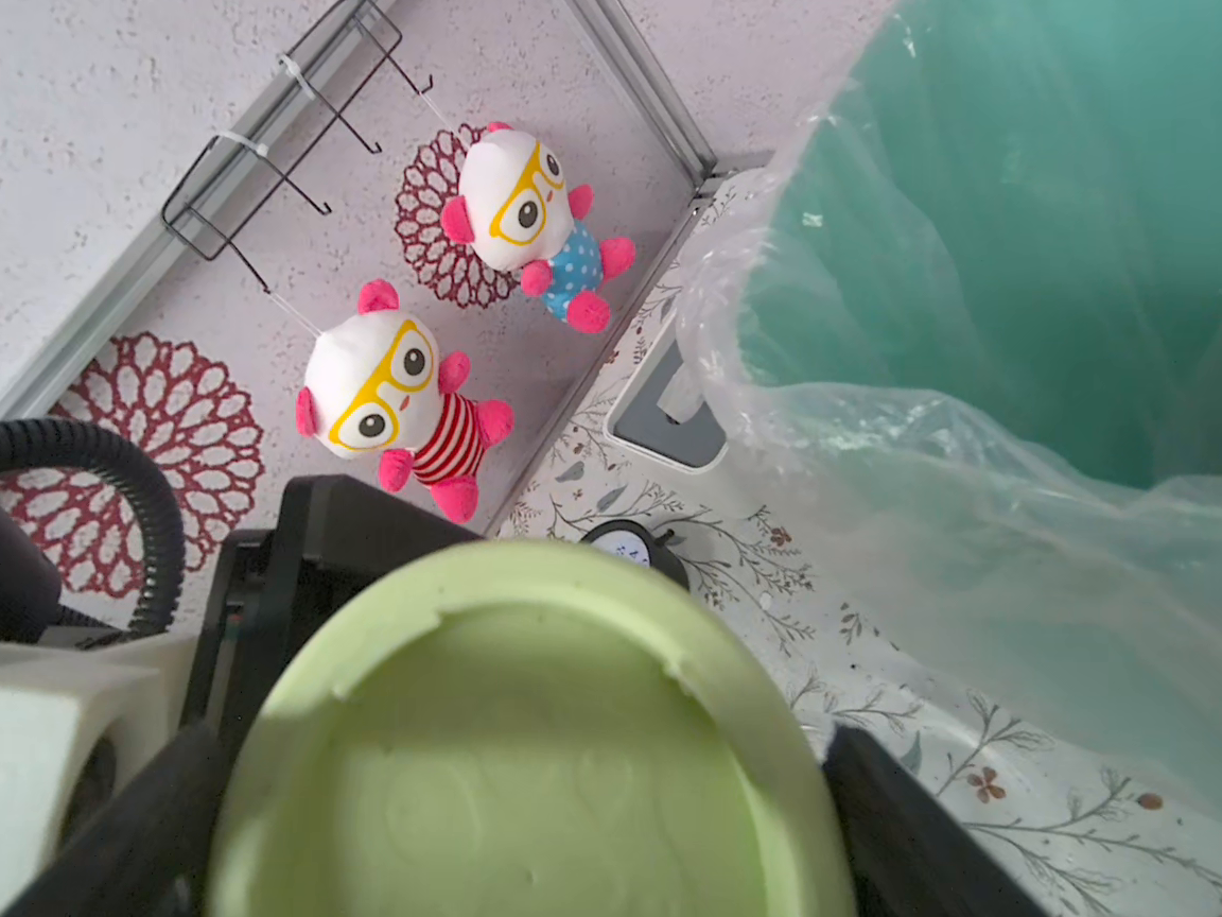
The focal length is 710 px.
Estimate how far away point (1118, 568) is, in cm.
11.8
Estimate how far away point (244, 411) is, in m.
0.635
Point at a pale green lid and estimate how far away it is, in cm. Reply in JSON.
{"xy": [527, 817], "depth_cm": 8.5}
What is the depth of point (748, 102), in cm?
73.8
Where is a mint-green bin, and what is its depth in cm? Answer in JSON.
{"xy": [1157, 207], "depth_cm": 27.4}
